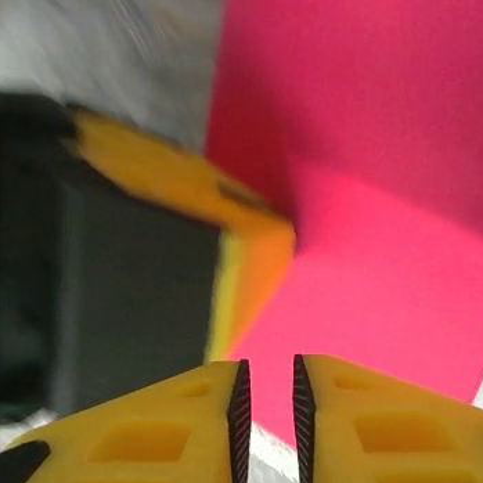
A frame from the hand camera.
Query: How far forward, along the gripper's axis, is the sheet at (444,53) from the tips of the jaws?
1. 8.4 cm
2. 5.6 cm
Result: 2. 5.6 cm
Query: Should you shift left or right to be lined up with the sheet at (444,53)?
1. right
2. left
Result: 1. right
